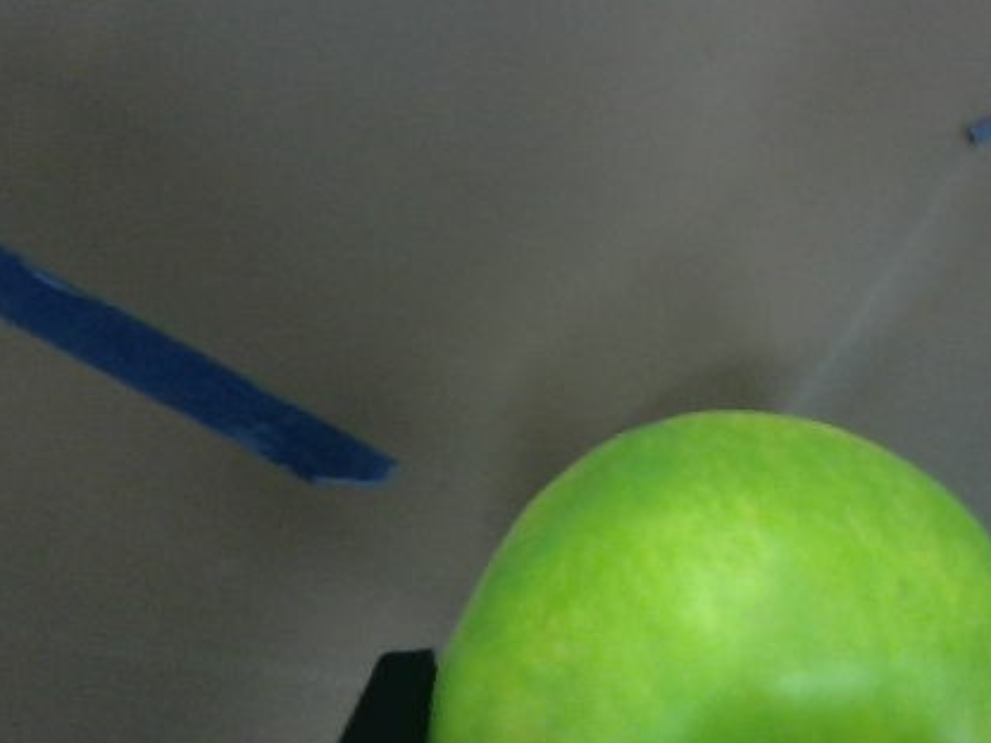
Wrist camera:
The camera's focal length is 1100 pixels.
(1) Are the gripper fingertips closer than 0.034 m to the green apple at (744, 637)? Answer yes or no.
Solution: no
